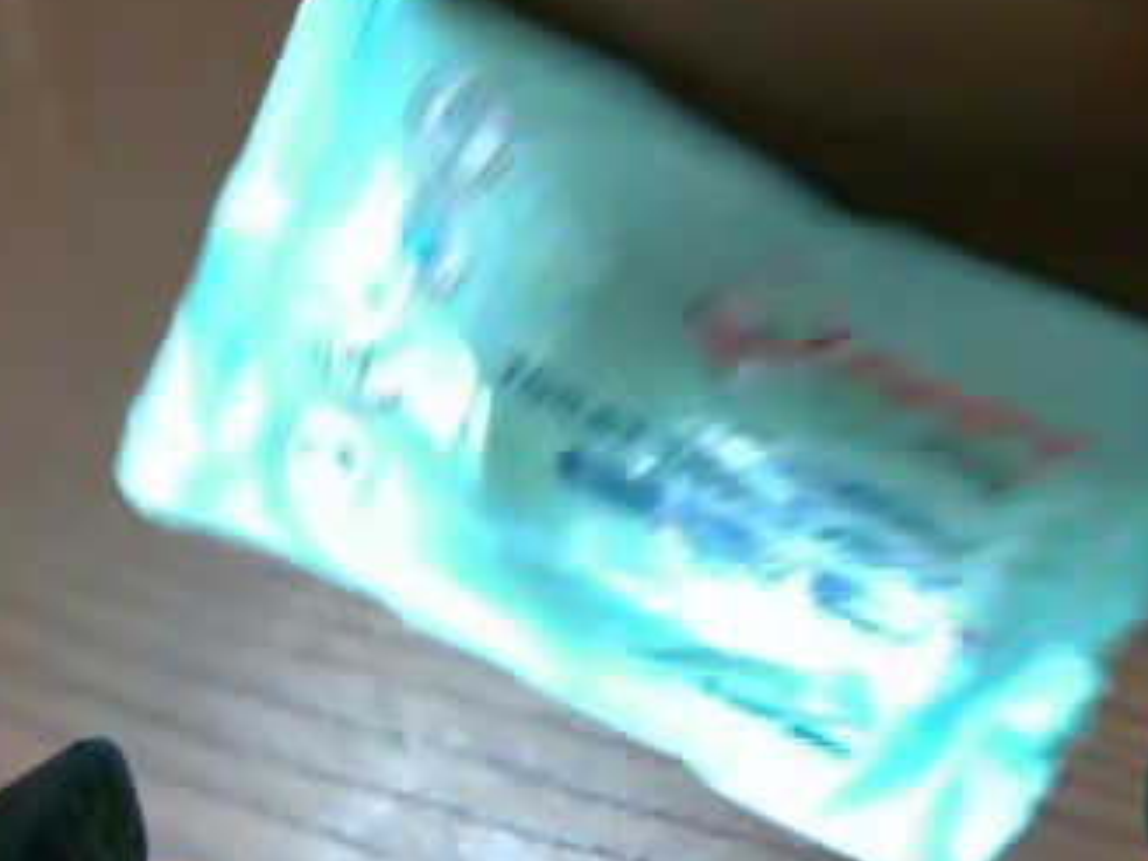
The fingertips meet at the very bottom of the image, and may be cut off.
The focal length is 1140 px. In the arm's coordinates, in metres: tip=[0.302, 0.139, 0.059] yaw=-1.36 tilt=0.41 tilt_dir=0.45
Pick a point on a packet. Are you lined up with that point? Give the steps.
Packet: at (740, 460)
Spot straight below the gripper: (656, 672)
Error right in the picture ≈ 0.010 m
Error up in the picture ≈ 0.028 m
Picture right, in the arm's axes = (cos(yaw), sin(yaw)) = (cos(-1.36), sin(-1.36)) = (0.209, -0.978)
Picture up, in the arm's axes = (-sin(yaw), cos(yaw)) = (0.978, 0.209)
Move = error right × picture right + error up × picture up = 0.010 × (0.209, -0.978) + 0.028 × (0.978, 0.209) = (0.029, -0.004) m
Target = tip + move = (0.302, 0.139) + (0.029, -0.004) = (0.331, 0.135) m
Distance to move = √(0.029² + (-0.004)²) = 0.029 m
Lined up (within 0.02 m)? 0.029 ≥ 0.02, so no
